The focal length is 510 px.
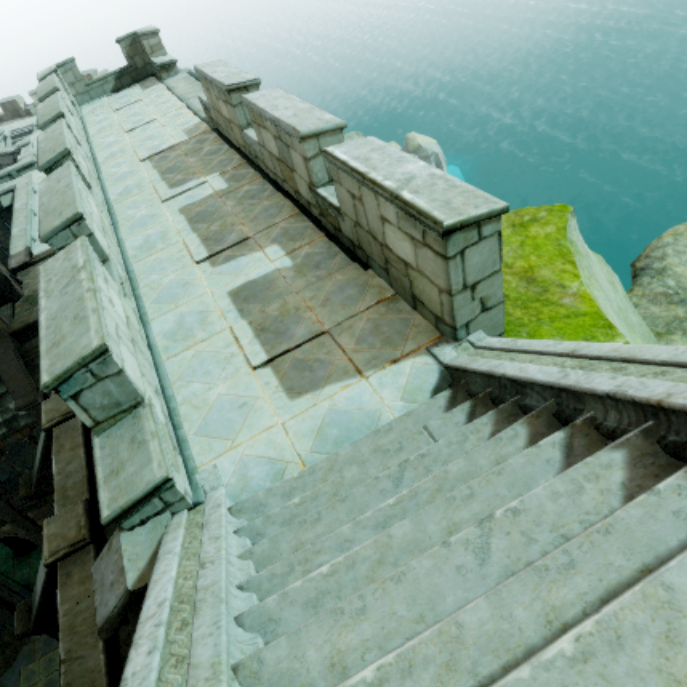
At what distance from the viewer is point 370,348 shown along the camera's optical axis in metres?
5.31

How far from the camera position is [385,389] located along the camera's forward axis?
4911mm

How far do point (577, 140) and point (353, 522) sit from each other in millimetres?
63352

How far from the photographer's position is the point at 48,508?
17.8 meters

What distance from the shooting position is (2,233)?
2702 cm

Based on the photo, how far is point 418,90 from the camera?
7961cm

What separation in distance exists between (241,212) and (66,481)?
680 centimetres

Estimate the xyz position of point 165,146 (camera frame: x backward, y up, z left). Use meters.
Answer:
(-11.10, 4.47, 4.04)

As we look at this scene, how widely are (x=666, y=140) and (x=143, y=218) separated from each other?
5762 cm

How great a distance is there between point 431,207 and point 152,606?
3516mm

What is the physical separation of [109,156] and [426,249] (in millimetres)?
10172

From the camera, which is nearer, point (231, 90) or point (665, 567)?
point (665, 567)

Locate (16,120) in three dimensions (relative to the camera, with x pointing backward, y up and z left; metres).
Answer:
(-37.60, 17.62, 25.84)

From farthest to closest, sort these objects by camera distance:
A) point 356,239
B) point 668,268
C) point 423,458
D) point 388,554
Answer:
point 668,268
point 356,239
point 423,458
point 388,554

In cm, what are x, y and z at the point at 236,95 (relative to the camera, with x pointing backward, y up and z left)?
(-856, 430, 187)

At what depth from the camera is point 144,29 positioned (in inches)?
605

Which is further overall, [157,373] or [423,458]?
[157,373]

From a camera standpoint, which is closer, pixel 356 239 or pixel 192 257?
pixel 356 239

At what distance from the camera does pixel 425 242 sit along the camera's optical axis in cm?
451

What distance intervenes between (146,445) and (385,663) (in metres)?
2.95

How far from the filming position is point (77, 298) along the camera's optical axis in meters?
4.68

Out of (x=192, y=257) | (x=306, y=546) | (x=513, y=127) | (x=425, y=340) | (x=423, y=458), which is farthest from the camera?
(x=513, y=127)

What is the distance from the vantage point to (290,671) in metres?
2.19
